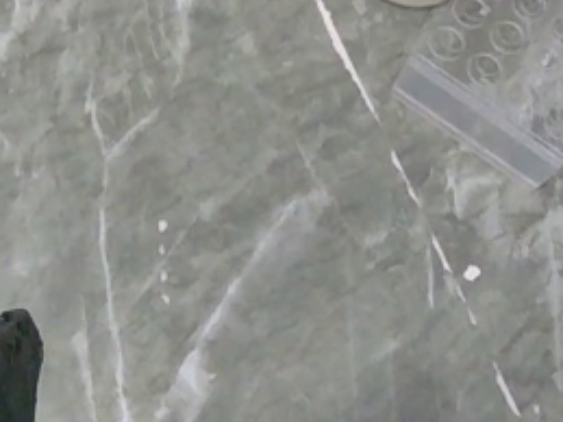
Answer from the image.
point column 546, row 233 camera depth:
39 cm
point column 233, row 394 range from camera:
36 cm
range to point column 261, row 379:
37 cm
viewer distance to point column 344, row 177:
39 cm
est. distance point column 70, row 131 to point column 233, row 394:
12 cm
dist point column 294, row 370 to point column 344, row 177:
8 cm
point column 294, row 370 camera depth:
37 cm
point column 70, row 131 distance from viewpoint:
39 cm
